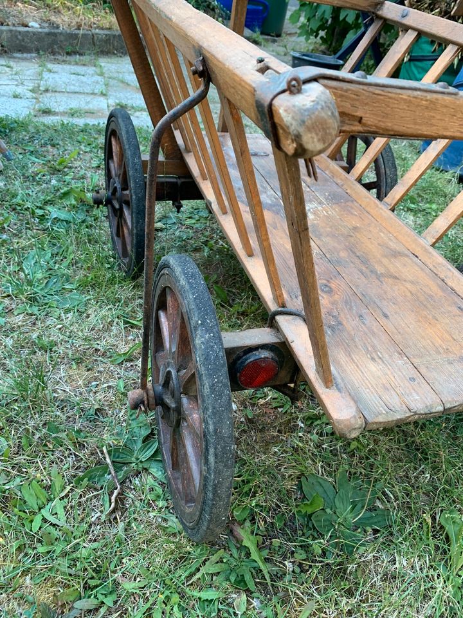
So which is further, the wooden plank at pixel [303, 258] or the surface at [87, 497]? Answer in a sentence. The surface at [87, 497] is further away.
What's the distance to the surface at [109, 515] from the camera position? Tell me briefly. Roughly 1118 millimeters.
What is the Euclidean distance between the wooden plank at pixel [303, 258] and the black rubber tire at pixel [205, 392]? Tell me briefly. Around 206 millimeters, point to point.
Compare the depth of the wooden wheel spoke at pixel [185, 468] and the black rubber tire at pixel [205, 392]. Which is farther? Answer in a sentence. The wooden wheel spoke, it's more distant.
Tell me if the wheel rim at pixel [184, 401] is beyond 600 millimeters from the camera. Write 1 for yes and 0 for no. 1
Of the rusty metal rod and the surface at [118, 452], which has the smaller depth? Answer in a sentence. Pretty sure it's the rusty metal rod.
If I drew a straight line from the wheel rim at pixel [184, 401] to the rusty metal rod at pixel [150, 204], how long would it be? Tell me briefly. Somewhere around 267 millimeters.
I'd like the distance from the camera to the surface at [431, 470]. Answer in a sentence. The depth is 1227 millimeters.
